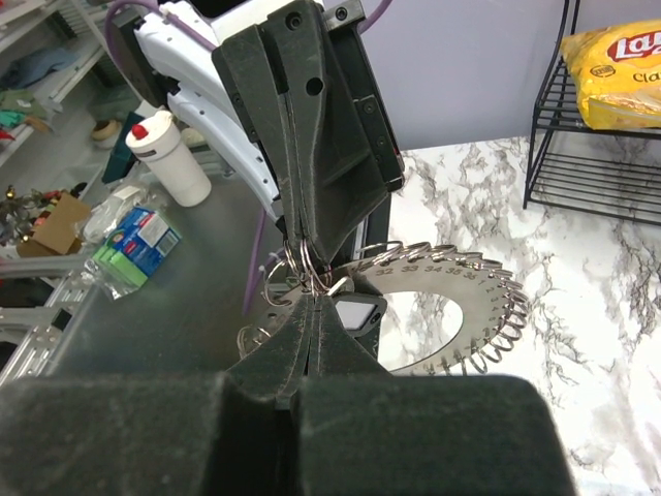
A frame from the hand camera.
Input: From the camera's point of view, is the white square seen at 356,308 more than 7 cm away?
(A) Yes
(B) No
Output: (A) Yes
Input: What's the depth of the spot at pixel 579,54 in this frame?
(A) 22.2 cm
(B) 73.0 cm
(C) 49.1 cm
(D) 33.0 cm
Output: (C) 49.1 cm
Input: Order the numbered metal disc seen at 470,315 and the spot at pixel 367,420 by distance to the camera: which is closest?
(A) the spot at pixel 367,420
(B) the numbered metal disc seen at 470,315
Output: (A) the spot at pixel 367,420
Input: Would you say the spot at pixel 85,143 is behind the spot at pixel 577,451, depth-wise, from the camera's view?
(A) No
(B) Yes
Output: (B) Yes
Input: Determine the distance from the numbered metal disc seen at 470,315 to the spot at pixel 235,190.
(A) 205.2 cm
(B) 360.6 cm
(C) 116.7 cm
(D) 66.4 cm
Output: (D) 66.4 cm
Input: Find the real distance, not the image one, between the spot at pixel 85,143 and the white square seen at 356,308.
(A) 297.8 cm
(B) 141.2 cm
Output: (A) 297.8 cm
Input: Compared with the spot at pixel 69,176, is the spot at pixel 235,190 farther from the camera?
(A) No
(B) Yes
Output: (A) No
Input: Could you estimate how far the spot at pixel 169,86 is from the camera?
(A) 88.4 cm
(B) 45.7 cm
Output: (B) 45.7 cm
